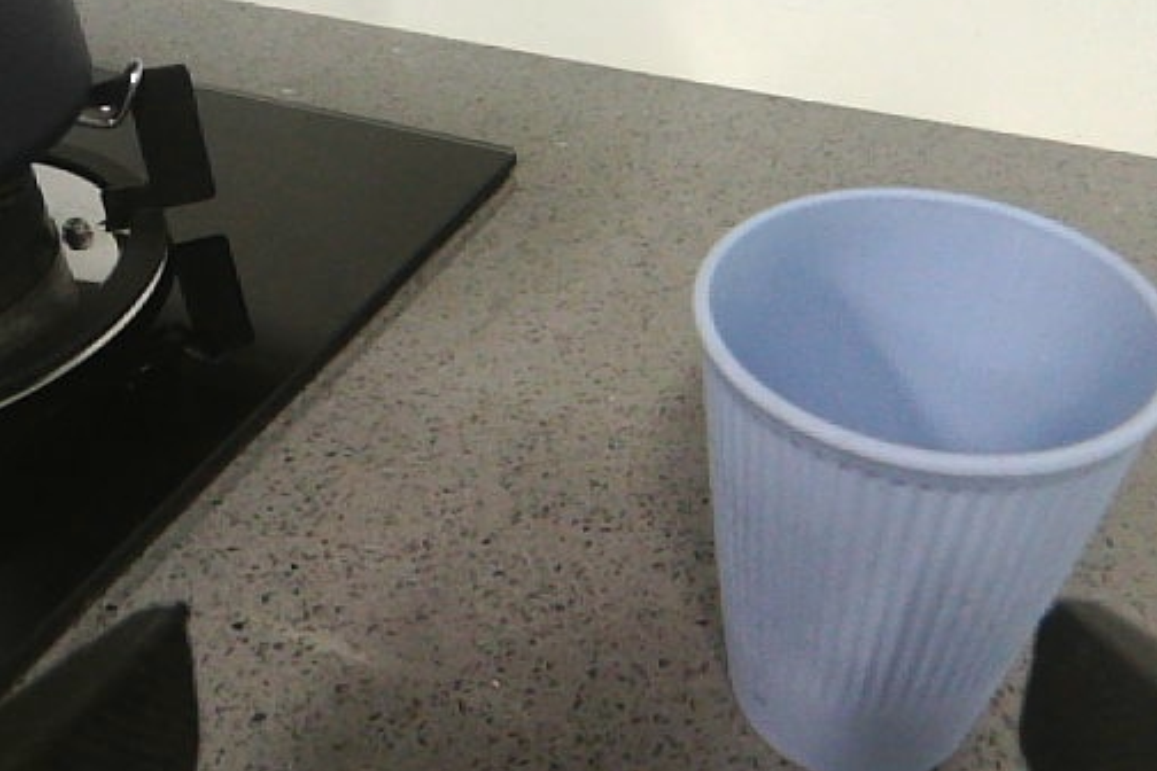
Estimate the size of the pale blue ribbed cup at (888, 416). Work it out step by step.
Real size ≈ 11.1 cm
Edges: (731, 667), (1017, 210)
Size in the image = √((1017 − 731)² + (667 − 210)²) = 539 px
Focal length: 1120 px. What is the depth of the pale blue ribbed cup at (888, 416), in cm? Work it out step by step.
Depth = focal length × real size / size in the image = 1120 × 11.1 / 539 = 23.1 cm
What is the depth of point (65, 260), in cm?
36.9
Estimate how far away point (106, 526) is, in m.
0.289
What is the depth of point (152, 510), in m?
0.294
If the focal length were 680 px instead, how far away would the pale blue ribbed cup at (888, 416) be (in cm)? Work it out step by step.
Depth = focal length × real size / size in the image = 680 × 11.1 / 539 = 14.0 cm
